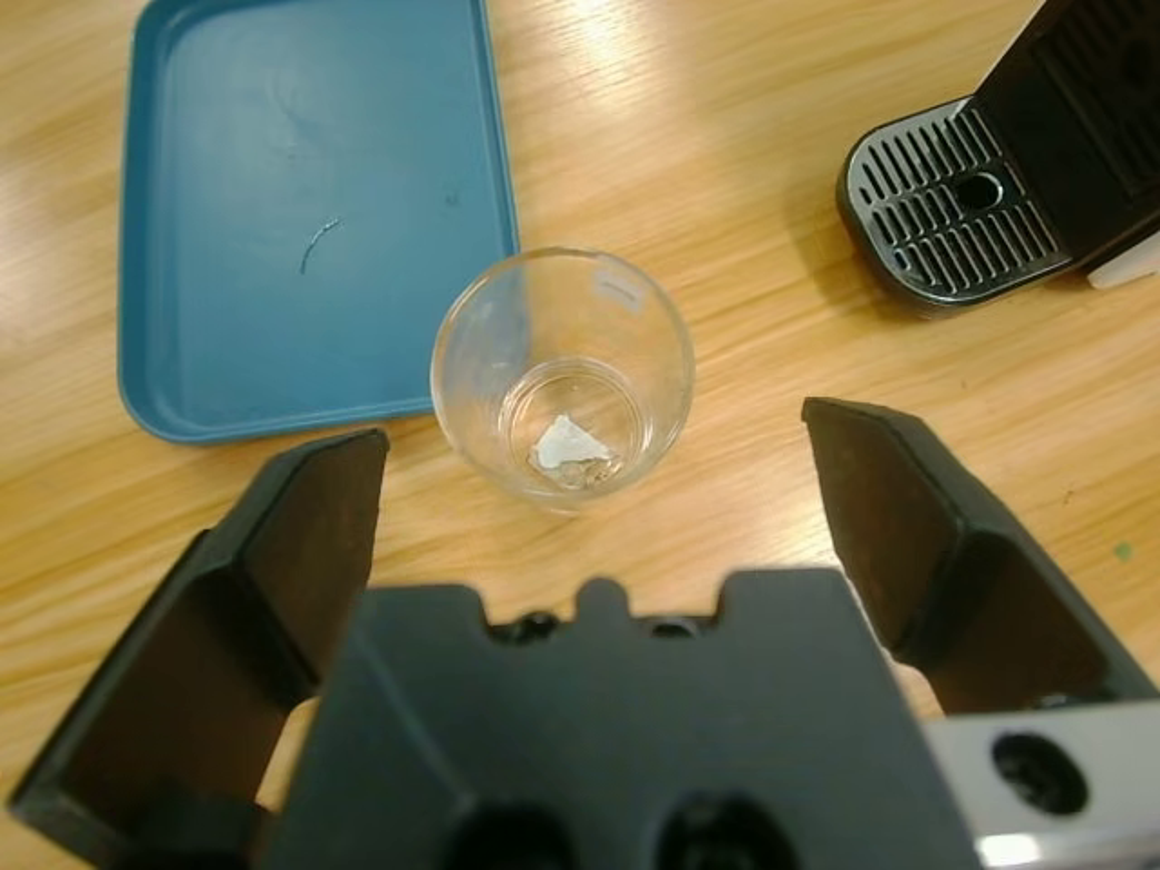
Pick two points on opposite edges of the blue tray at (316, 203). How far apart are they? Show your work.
Physical size ≈ 17.3 cm
Edge pixels: (122, 221), (513, 221)
Size in the image = 513 − 122 = 391 px
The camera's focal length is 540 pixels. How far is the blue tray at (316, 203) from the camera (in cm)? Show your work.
Depth = focal length × physical size / size in the image = 540 × 17.3 / 391 = 23.9 cm
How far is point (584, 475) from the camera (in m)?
0.221
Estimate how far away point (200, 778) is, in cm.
6.6
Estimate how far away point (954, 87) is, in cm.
25.4
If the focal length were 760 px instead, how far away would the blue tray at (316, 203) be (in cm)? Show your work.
Depth = focal length × physical size / size in the image = 760 × 17.3 / 391 = 33.6 cm
